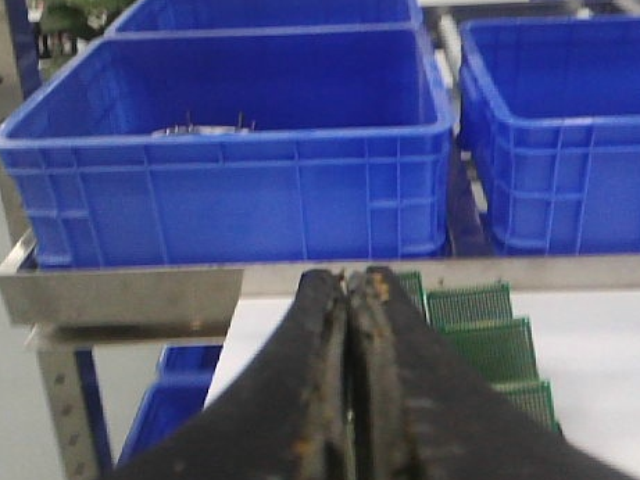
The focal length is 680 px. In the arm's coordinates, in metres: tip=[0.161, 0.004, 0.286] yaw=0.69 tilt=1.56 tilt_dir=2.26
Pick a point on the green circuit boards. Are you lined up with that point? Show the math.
Green circuit boards: pixel (490, 346)
Where the gripper would land if lowered vertically: below the picture
Error right in the picture ≈ 0.097 m
Error up in the picture ≈ 0.276 m
Picture right, in the arm's axes = (cos(yaw), sin(yaw)) = (cos(0.69), sin(0.69)) = (0.771, 0.637)
Picture up, in the arm's axes = (-sin(yaw), cos(yaw)) = (-0.637, 0.771)
Move = error right × picture right + error up × picture up = 0.097 × (0.771, 0.637) + 0.276 × (-0.637, 0.771) = (-0.101, 0.275) m
Target = tip + move = (0.161, 0.004) + (-0.101, 0.275) = (0.060, 0.279) m
Length of the move = √((-0.101)² + 0.275²) = 0.293 m
Lined up (within 0.02 m)? 0.293 ≥ 0.02, so no
